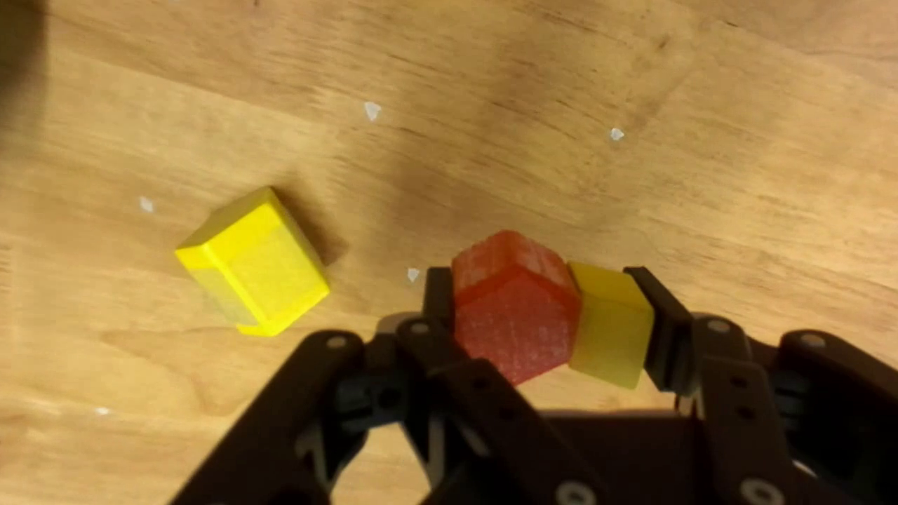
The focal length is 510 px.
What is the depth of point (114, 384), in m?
0.228
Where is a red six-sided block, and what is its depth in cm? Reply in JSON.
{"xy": [513, 283], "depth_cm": 13.9}
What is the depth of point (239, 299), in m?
0.173
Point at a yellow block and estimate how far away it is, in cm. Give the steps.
Location: (248, 257)
Opposite edges: (213, 298), (300, 230)
Size in pixels = √((300 - 213)² + (298 - 230)²) = 110 px
Real size ≈ 3.8 cm
Distance from the camera = focal length · real size / size in pixels = 510 · 3.8 / 110 = 17.6 cm
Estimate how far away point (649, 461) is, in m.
0.085
